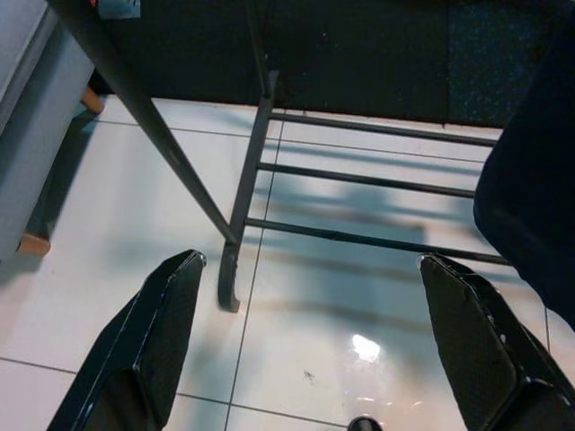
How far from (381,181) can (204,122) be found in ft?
1.417

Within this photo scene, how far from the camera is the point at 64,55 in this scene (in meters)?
0.614

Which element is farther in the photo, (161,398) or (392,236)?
(392,236)

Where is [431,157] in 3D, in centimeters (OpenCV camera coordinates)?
(30.6, -12.5, 78.7)

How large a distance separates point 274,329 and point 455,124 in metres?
0.593

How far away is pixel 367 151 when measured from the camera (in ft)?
2.628

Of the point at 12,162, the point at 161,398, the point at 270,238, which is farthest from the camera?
the point at 270,238

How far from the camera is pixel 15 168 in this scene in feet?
1.823

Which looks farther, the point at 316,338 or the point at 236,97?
the point at 236,97

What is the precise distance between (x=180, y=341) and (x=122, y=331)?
20mm

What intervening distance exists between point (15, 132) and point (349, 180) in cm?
55.2

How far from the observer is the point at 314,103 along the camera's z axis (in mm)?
842

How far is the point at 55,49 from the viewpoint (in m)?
0.590

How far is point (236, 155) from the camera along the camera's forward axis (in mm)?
799

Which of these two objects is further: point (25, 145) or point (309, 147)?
point (309, 147)

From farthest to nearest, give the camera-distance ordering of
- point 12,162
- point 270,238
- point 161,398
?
point 270,238 > point 12,162 > point 161,398

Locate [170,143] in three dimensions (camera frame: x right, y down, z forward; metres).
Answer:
(-0.104, -0.062, 0.313)

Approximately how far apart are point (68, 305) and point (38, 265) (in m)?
0.117

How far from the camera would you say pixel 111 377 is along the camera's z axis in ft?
0.211

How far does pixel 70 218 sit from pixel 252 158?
43.1cm

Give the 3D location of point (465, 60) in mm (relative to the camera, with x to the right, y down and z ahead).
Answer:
(422, -373, 866)

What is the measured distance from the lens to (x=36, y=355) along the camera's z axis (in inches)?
26.16

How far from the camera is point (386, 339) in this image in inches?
25.08
